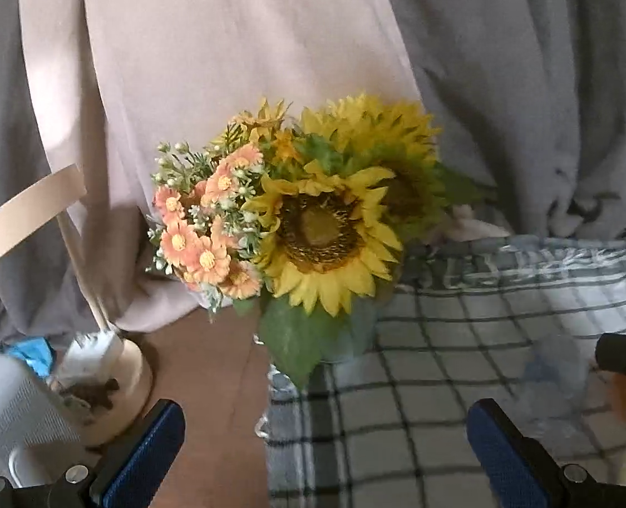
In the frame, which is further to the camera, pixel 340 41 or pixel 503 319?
pixel 503 319

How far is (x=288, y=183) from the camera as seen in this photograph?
20.6 cm

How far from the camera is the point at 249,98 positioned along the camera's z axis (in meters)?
0.36

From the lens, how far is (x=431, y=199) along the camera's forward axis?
0.23 m

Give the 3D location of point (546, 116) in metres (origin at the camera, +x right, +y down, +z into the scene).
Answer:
(0.284, -0.185, 0.329)

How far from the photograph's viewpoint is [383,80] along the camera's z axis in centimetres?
35.2

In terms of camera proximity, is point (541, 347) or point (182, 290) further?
point (182, 290)

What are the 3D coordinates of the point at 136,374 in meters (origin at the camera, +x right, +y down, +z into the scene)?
(-0.227, 0.146, 0.374)

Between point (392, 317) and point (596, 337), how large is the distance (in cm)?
28.3

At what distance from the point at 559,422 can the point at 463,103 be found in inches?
15.47

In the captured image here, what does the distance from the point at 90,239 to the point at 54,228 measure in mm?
142

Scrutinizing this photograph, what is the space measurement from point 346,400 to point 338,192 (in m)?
0.23

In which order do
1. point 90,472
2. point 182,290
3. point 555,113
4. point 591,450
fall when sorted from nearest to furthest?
point 90,472
point 591,450
point 555,113
point 182,290

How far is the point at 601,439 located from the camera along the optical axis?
20.5 centimetres

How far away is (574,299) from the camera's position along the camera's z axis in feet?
1.26

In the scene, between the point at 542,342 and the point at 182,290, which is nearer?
the point at 542,342

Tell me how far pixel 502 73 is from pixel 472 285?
0.29 metres

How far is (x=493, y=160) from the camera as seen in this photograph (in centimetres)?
42.1

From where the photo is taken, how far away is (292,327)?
0.26 metres

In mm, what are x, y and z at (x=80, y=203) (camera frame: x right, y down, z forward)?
(-347, -90, 426)

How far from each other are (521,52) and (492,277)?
0.32 m

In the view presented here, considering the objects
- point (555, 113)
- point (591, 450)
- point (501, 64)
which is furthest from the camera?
point (555, 113)

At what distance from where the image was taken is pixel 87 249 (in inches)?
17.76
